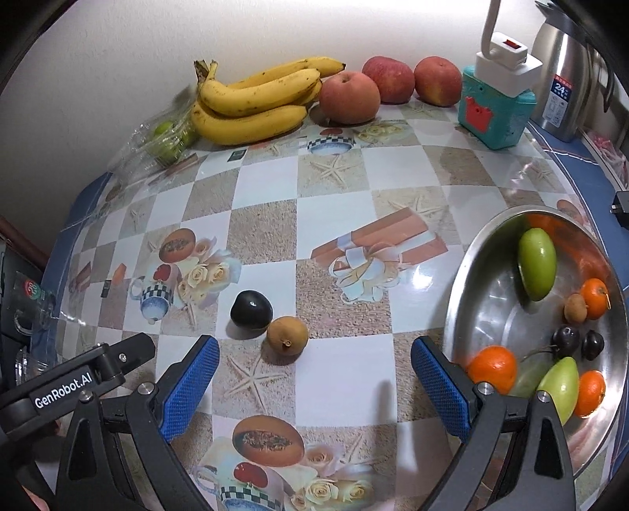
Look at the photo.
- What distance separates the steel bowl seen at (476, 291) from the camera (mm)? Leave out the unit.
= 138
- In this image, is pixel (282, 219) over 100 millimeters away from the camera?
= Yes.
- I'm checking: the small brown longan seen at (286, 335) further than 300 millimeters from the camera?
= No.
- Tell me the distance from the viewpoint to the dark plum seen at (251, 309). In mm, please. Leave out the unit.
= 156
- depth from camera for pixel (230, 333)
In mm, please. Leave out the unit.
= 174
